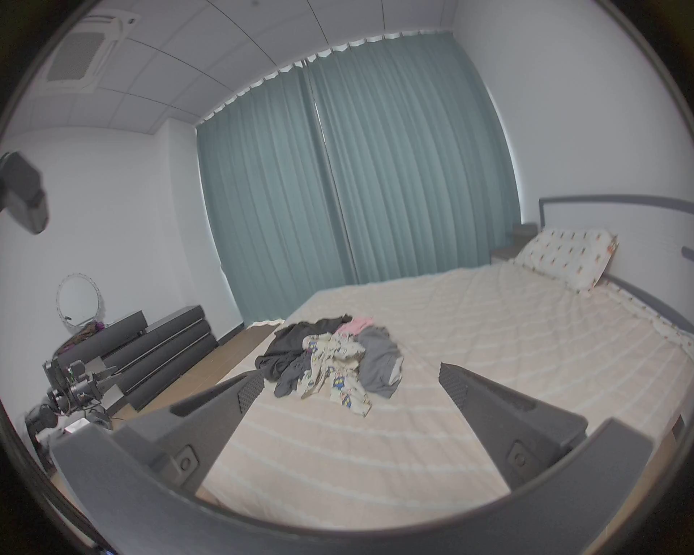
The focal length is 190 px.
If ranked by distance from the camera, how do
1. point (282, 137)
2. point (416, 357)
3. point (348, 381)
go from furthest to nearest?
point (282, 137) > point (416, 357) > point (348, 381)

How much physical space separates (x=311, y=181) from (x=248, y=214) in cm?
82.6

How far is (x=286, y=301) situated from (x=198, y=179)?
6.415ft

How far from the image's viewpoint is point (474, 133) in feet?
3.911

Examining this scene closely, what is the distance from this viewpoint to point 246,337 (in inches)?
81.51

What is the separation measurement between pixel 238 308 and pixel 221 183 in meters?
1.603

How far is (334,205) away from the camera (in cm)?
165.5

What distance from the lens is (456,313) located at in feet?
2.475

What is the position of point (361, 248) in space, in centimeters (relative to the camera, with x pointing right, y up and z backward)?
(13.9, 27.6, -172.4)

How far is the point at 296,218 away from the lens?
70.60 inches

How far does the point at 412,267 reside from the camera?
168.1cm

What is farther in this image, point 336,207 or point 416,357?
point 336,207

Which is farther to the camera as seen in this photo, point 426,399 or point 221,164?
point 221,164

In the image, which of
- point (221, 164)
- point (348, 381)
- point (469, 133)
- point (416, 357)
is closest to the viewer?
point (348, 381)

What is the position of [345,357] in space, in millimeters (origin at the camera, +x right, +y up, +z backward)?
(-4, -249, -556)

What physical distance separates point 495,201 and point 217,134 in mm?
3160

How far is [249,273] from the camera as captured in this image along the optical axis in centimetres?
210.1

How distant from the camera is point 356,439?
13.65 inches

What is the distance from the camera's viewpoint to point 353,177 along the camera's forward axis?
61.17 inches

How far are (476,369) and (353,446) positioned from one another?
38.5 cm

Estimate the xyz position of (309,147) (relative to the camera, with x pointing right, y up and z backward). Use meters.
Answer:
(-0.353, 1.236, -1.540)

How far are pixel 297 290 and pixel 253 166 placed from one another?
145.5 centimetres
